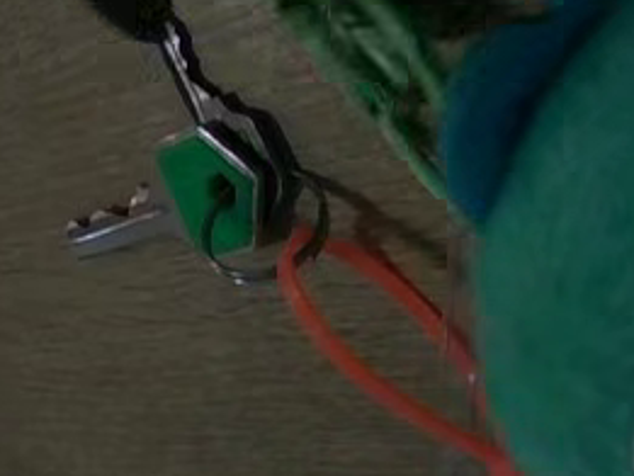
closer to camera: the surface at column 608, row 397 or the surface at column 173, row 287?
The surface at column 608, row 397.
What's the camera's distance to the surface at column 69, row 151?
Around 177 millimeters.
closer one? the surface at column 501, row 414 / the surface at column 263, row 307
The surface at column 501, row 414.
